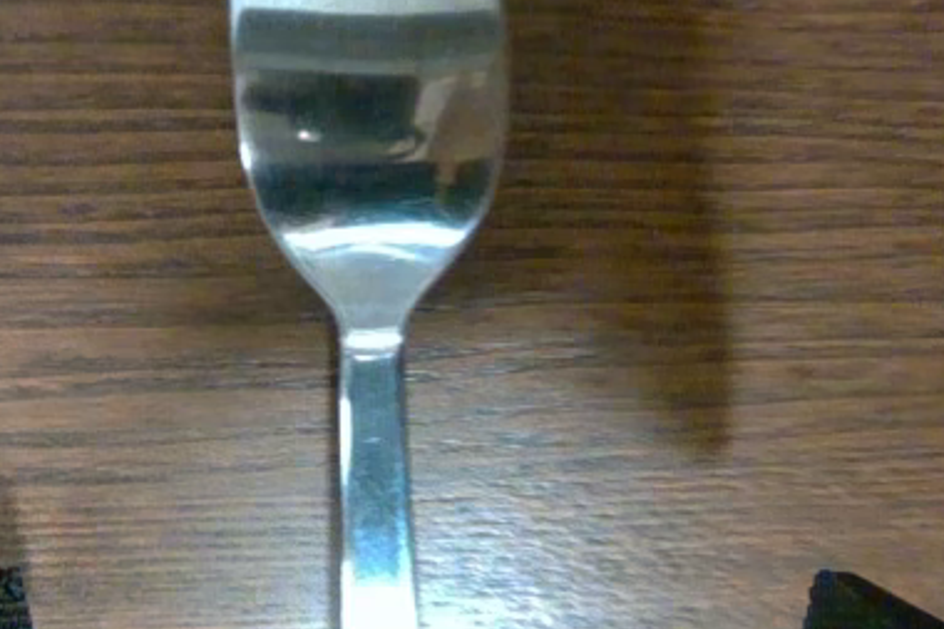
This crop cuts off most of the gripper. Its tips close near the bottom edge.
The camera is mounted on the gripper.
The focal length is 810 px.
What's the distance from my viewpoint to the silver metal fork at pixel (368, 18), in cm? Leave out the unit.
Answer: 7.8
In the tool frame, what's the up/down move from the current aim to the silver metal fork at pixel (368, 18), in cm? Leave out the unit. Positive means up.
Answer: 6.5
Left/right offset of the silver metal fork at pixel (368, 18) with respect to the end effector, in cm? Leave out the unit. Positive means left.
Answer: 0.4
